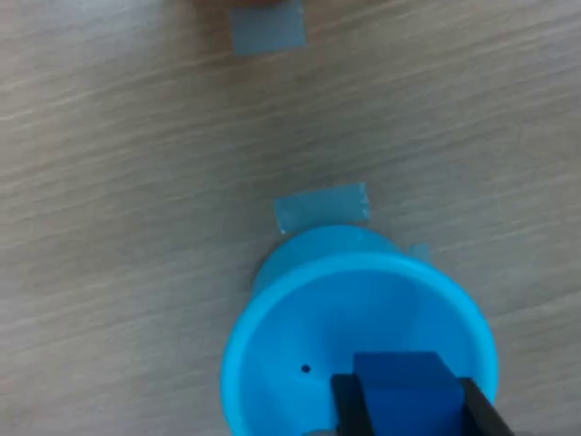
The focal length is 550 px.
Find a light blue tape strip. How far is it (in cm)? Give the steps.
Pixel: (339, 204)
Edge pixels: (276, 216), (368, 200)
Size in pixels = √((368 - 276)² + (216 - 200)²) = 93 px
Physical size ≈ 4.4 cm
Depth = focal length · physical size / size in pixels = 550 · 4.4 / 93 = 26.0 cm
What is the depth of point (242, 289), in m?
0.269
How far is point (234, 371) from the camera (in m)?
0.197
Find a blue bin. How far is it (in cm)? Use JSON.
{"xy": [338, 294], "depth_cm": 26.8}
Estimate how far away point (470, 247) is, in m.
0.268
